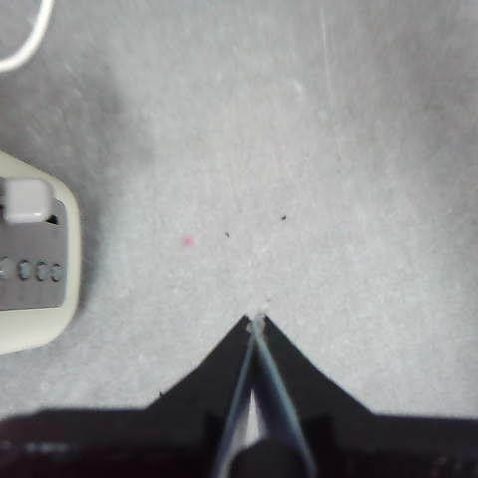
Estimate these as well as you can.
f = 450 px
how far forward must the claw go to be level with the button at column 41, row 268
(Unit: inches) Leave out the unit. 6.9
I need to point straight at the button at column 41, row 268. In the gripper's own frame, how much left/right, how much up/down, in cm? 15.7 to the left; 6.4 down
